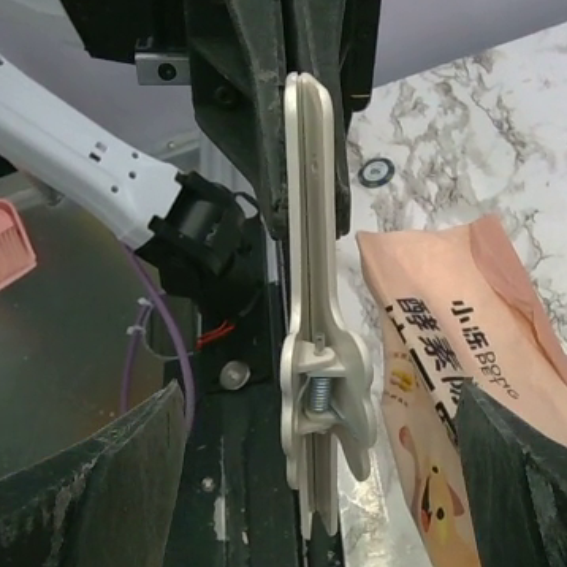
Looking at the image, how far left or right of the fingertips is the bag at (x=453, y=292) (centimetres)? Round it. Tell me briefly. 7 cm to the right, approximately.
How far ahead of the fingertips, in the direction they point, is the bag (centimetres)? Round it. Tell me briefly. Still 17 cm.
